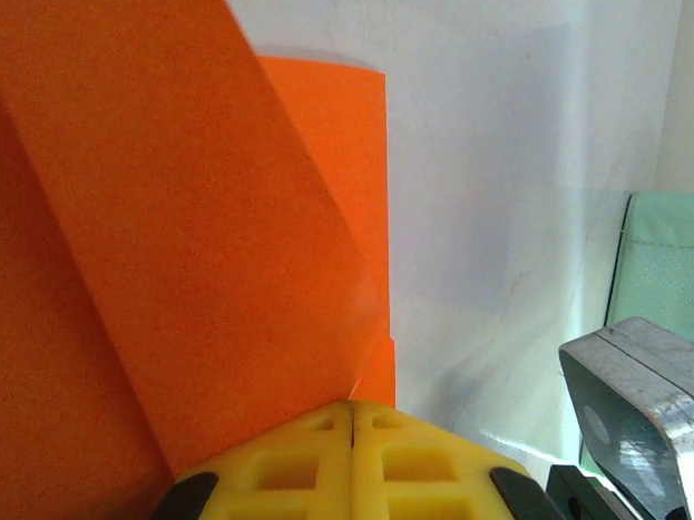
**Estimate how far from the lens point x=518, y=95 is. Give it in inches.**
5.9

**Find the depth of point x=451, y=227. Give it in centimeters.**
12.6

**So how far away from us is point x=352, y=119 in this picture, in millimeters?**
83

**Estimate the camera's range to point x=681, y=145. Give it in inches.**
20.2

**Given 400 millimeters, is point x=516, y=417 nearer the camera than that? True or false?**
true

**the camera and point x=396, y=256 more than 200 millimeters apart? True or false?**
false

